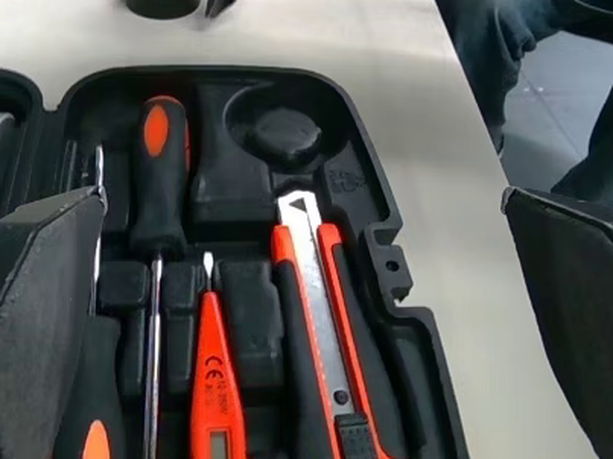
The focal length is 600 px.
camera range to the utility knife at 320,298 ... 236 millimeters
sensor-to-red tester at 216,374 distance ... 211 millimeters
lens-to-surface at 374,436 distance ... 207 millimeters
